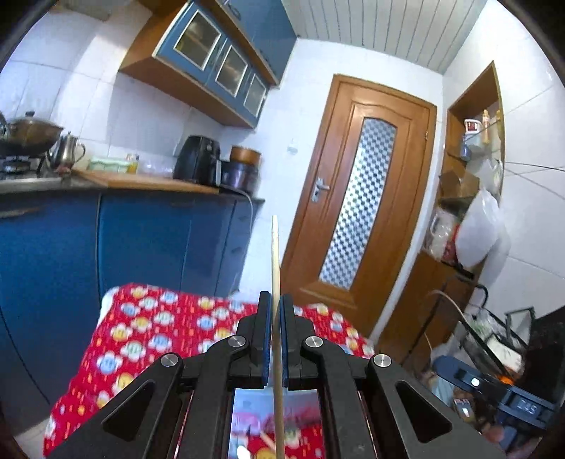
Give me the range from the camera to the spot at pixel (334, 159).
A) 1.0 meters
B) 1.4 meters
B)
Estimate the camera's range to the spot at pixel (315, 76).
A) 1.4 meters
B) 2.4 meters
C) 4.1 meters
A)
camera to the spot at pixel (123, 364) distance pls
A) 0.1 meters
B) 0.2 meters
C) 0.6 meters
D) 0.3 meters
B)
